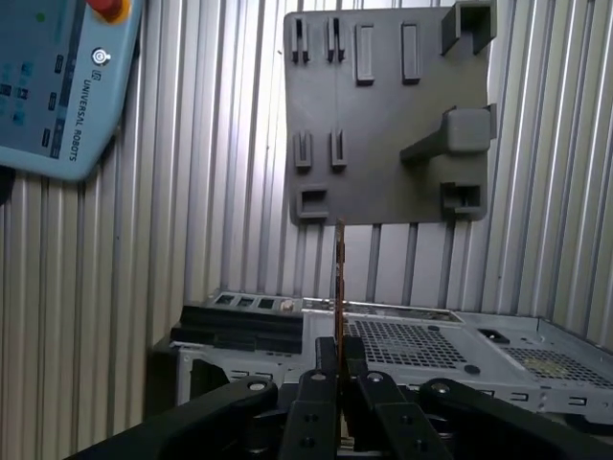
> Report the depth value at the spot at (x=163, y=258). In millimetres, please.
405mm
> Say whether the teach pendant at (x=57, y=86) is located less than 200mm from the camera that shot this. Yes or no?
no
> Give me the depth of the tray at (x=383, y=115). In millimetres, please.
386mm
> What's the z-distance of the spot at (x=408, y=337) from the camera in millimetres?
307mm
> Find the distance between the spot at (x=56, y=114) and the camera. In millimetres, please.
367mm
> Please tell me the depth of the spot at (x=509, y=388) as seen from the camera. In millimetres, please.
239mm
> Would you say the spot at (x=14, y=162) lies more than 200mm from where the camera is? Yes or no?
yes
> How far is the spot at (x=73, y=344) from me, looking through this camera in millimetres?
415mm
